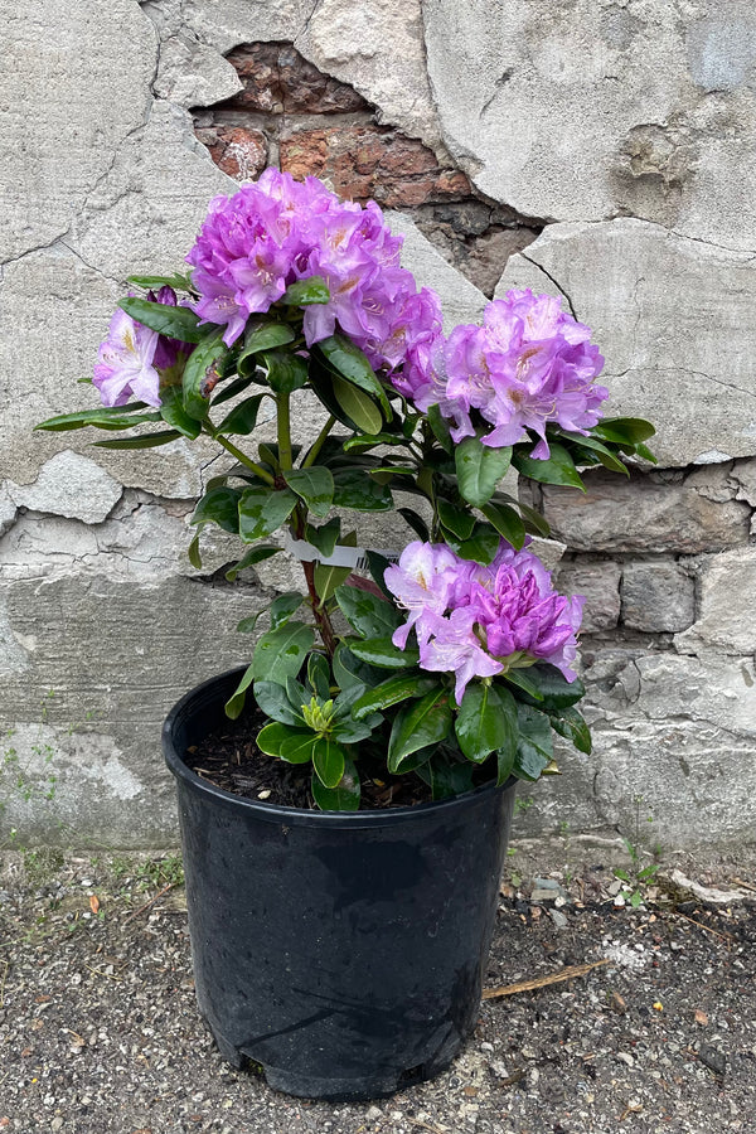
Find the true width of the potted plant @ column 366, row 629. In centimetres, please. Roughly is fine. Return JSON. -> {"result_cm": 45}
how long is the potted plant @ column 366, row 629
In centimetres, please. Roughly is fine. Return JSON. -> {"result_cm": 70}
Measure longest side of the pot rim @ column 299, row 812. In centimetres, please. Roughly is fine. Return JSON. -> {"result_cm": 28}
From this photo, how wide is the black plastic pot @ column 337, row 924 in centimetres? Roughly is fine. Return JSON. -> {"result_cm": 32}
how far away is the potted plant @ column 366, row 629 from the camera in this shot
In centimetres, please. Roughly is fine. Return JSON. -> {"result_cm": 109}
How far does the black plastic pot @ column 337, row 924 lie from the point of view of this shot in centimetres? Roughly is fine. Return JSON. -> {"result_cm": 111}
